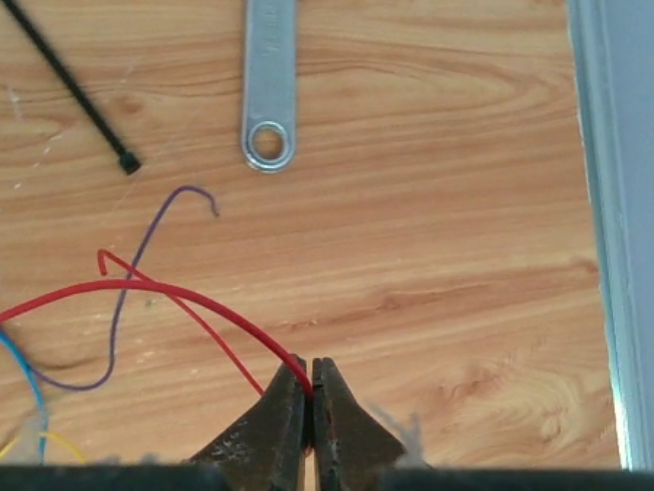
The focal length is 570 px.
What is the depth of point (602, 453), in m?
0.36
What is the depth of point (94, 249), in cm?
25.2
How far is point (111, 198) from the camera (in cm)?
25.4
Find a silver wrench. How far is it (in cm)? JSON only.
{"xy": [262, 0], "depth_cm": 27.0}
